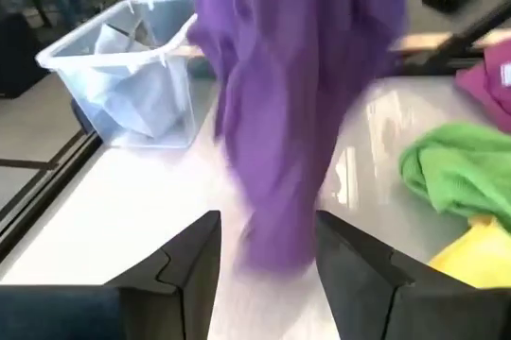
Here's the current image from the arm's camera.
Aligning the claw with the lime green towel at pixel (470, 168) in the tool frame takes 0.193 m right and 0.034 m down.
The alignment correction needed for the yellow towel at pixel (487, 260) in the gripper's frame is 0.185 m right and 0.093 m down.
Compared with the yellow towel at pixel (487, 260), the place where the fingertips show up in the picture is higher.
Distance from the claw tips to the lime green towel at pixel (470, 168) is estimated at 0.253 m.
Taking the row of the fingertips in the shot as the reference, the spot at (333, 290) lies below it.
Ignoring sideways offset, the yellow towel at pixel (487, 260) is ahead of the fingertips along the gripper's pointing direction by 0.107 m.
